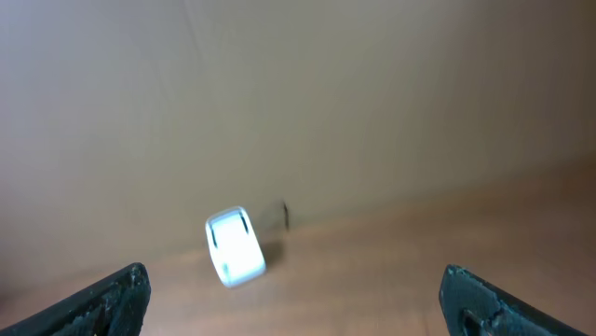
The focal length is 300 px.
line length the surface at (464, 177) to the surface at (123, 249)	84 centimeters.
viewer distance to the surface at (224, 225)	62 centimeters.
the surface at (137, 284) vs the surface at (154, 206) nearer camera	The surface at (137, 284).
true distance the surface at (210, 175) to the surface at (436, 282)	50 centimeters.
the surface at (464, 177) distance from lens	64 centimeters.
